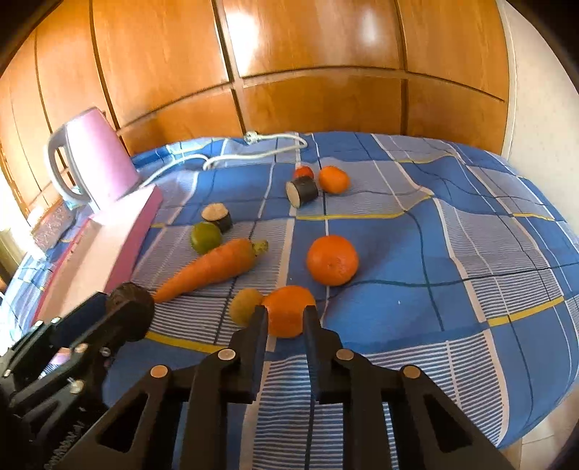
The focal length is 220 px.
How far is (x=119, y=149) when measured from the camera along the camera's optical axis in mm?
347

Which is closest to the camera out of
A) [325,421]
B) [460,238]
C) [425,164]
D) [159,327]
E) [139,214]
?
[325,421]

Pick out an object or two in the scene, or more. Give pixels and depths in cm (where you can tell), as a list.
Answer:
- orange (288,311): 13.5 cm
- pink kettle (98,159)
- bed (416,325): 13.2 cm

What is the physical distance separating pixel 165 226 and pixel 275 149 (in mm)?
249

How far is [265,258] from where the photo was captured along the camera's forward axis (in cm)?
20.6

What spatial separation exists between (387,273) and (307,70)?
0.456 metres

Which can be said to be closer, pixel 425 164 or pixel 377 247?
pixel 377 247

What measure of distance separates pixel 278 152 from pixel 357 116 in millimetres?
230

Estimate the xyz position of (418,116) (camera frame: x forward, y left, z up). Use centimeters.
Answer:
(39.5, -32.6, 33.0)

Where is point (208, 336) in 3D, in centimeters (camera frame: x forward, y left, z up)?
(15.3, 5.8, -6.4)

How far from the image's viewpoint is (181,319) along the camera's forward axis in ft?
0.543

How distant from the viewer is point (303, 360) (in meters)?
0.129

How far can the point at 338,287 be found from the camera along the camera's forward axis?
6.68 inches

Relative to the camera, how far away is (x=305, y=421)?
100mm

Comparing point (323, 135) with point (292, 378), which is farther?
point (323, 135)

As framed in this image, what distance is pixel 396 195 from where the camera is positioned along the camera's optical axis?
0.256 metres

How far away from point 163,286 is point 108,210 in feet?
0.963

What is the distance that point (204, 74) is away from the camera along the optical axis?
0.367m
